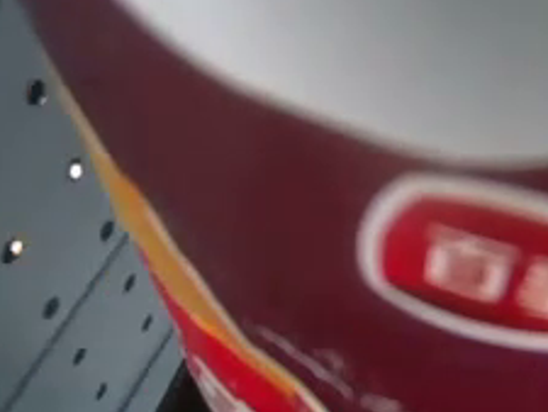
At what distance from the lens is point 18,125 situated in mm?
164

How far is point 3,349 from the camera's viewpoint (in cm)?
18.2

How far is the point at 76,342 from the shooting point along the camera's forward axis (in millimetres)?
208

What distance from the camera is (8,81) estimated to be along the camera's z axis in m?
0.16

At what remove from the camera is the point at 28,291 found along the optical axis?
184 mm

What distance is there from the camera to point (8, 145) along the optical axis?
0.536ft

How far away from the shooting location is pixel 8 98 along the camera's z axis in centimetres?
15.9
